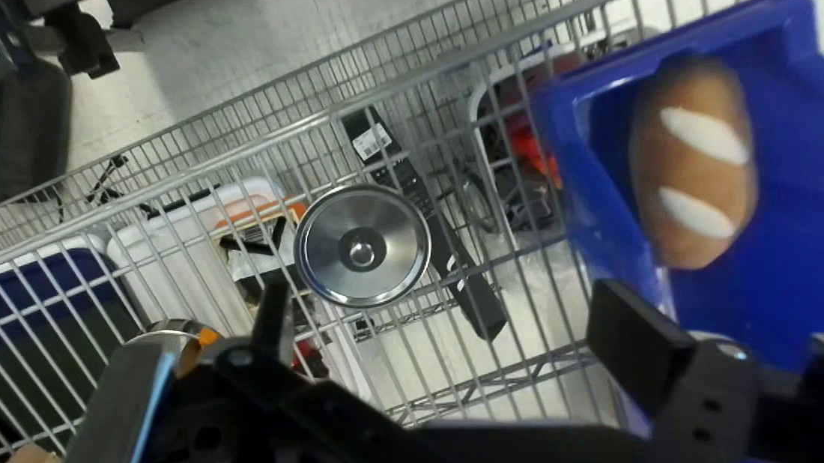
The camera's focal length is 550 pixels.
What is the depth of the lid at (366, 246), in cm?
40.0
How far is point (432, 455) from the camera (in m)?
0.075
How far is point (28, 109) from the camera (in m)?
0.974
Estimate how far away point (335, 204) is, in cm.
39.6
